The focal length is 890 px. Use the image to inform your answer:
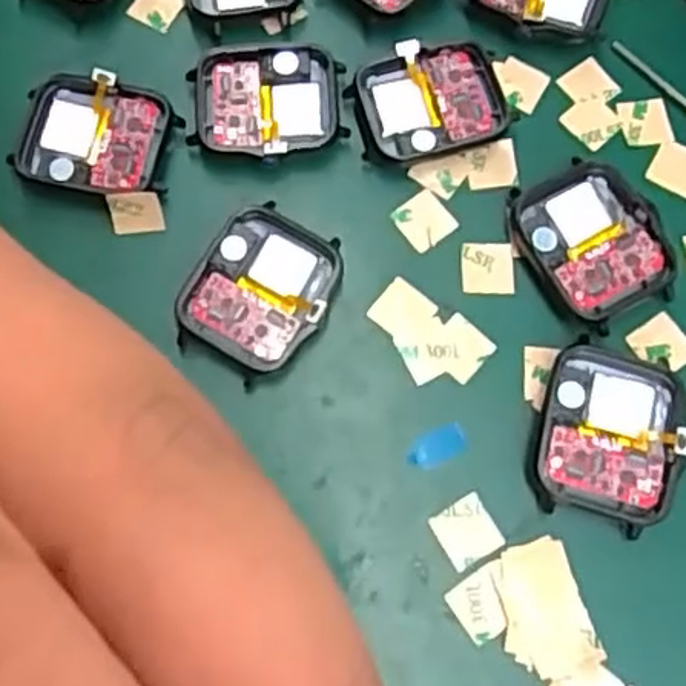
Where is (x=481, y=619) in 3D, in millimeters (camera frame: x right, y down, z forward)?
(36, 71, 248)

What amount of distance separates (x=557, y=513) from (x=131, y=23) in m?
0.199

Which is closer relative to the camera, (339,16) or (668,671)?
(668,671)

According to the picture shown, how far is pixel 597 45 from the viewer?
27.9 centimetres

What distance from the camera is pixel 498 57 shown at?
0.279 metres

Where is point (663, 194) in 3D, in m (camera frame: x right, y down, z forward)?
(0.098, -0.046, 0.273)

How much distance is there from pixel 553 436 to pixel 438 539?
0.137 feet

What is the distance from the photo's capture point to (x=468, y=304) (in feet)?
0.869

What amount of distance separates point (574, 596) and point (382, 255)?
4.16 inches

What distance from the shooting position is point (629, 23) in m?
0.283

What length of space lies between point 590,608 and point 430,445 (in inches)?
2.26

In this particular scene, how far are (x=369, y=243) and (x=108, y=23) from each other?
0.112 meters

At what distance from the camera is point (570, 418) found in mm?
251

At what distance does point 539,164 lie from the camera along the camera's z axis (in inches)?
10.73

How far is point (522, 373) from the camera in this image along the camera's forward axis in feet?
0.859

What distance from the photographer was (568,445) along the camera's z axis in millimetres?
251

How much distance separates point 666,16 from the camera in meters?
0.284

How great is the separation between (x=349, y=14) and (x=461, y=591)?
0.178 metres

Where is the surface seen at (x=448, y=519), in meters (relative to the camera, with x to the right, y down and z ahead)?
(0.028, 0.046, 0.252)
